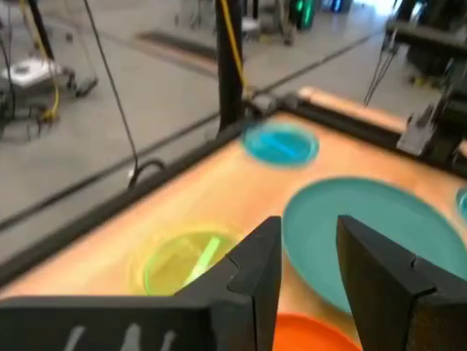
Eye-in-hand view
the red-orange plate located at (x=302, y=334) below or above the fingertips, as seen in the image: below
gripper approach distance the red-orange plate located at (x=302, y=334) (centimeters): 15.4
